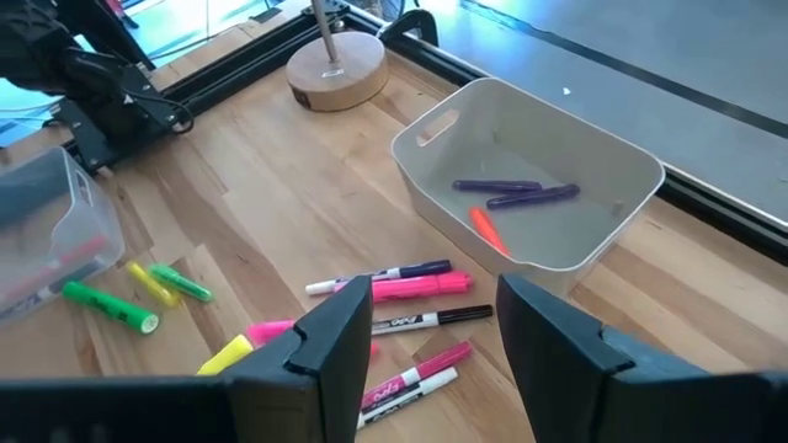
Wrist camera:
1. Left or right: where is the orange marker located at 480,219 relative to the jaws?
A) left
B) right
B)
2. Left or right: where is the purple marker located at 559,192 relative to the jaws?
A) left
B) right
B)
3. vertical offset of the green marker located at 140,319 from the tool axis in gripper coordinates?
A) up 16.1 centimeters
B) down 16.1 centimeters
B)
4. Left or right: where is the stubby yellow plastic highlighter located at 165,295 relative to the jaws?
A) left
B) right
A)
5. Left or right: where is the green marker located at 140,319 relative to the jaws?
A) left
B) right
A)
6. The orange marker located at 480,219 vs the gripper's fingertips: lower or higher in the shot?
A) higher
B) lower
A)
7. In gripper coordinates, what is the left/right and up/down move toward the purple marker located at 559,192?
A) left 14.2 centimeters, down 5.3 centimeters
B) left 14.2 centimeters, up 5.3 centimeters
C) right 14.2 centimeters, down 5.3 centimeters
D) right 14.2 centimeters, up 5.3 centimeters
C)
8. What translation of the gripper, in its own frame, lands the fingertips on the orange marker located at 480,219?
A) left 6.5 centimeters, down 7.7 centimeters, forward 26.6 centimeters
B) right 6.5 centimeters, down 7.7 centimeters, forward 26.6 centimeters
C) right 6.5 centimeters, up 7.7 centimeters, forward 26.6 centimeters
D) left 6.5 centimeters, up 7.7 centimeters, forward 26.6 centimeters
B)
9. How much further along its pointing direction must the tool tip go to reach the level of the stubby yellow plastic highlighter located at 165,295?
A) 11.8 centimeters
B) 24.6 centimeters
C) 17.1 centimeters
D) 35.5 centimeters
B)
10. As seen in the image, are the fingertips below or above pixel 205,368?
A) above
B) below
A)
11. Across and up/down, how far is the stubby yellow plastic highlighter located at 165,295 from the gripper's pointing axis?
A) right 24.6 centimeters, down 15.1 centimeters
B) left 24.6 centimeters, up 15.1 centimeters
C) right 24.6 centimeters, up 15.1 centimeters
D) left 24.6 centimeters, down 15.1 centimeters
D)
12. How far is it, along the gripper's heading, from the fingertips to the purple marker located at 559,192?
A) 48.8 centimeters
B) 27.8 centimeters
B)
